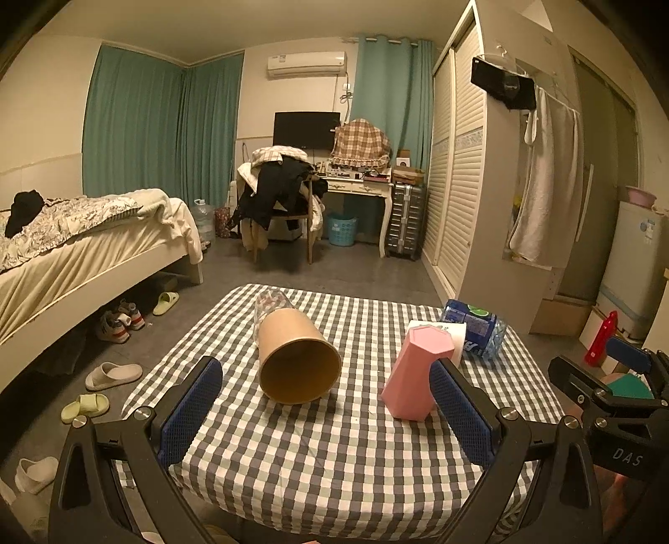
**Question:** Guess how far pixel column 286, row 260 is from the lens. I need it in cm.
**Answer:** About 218.4cm from the camera.

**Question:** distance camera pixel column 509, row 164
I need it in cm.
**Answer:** About 93.4cm from the camera.

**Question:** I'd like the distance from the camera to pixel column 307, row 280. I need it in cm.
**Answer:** That's 181.9cm.

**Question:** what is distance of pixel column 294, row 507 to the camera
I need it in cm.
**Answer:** The camera is 15.5cm from pixel column 294, row 507.

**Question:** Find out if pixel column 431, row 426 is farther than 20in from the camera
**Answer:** nope

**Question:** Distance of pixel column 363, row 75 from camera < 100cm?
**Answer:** nope

